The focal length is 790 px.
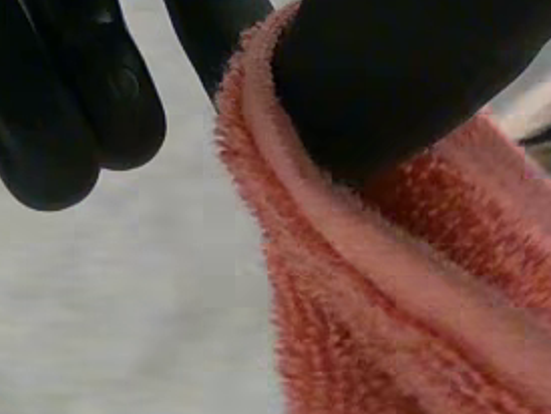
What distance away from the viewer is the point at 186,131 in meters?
0.853

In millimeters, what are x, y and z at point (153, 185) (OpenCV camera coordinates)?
(-125, -22, 798)

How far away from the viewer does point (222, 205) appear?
2.781 feet

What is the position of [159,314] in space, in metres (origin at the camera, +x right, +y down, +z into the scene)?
(-0.111, 0.103, 0.749)

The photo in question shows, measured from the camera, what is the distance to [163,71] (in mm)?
862

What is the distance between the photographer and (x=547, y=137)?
534 mm

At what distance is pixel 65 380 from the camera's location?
0.662 metres

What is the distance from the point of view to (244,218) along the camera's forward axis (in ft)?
2.828

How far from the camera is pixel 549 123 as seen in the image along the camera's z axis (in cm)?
51.8

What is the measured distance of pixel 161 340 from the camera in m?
0.741

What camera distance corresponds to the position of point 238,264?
0.833m
